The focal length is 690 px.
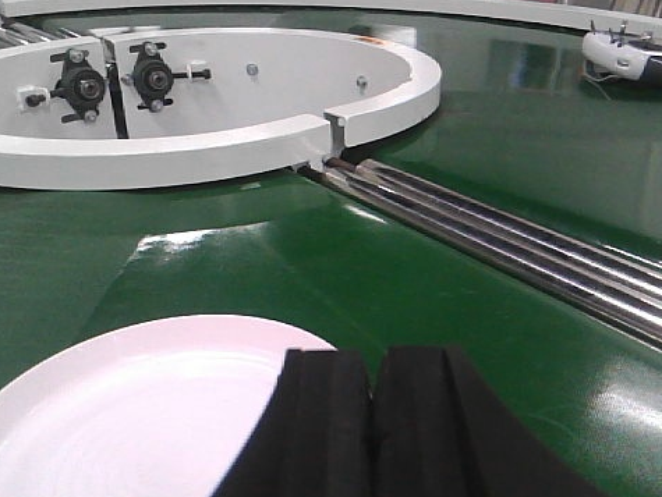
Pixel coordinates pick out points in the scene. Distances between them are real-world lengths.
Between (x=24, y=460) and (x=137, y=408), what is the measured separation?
53 mm

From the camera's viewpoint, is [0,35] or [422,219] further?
[0,35]

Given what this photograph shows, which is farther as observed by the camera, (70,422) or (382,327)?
(382,327)

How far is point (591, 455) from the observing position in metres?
0.323

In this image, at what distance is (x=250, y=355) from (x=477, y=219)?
24.7cm

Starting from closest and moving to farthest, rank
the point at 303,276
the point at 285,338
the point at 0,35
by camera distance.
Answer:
the point at 285,338
the point at 303,276
the point at 0,35

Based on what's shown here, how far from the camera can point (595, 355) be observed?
388 millimetres

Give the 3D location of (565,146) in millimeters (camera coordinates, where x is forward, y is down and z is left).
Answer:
(702, -106, -244)

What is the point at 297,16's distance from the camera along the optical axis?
1.461 meters

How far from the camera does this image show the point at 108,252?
51.0 cm

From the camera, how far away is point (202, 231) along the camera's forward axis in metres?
0.538

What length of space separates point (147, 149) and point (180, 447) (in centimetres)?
32.8

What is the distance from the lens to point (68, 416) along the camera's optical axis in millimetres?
346

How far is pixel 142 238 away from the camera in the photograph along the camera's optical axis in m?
0.530

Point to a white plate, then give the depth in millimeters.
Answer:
(101, 448), 330 millimeters

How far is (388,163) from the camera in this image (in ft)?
2.200

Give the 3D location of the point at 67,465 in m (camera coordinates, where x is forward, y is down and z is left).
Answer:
(0.322, 0.096, 0.117)

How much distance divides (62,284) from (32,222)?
0.360 ft
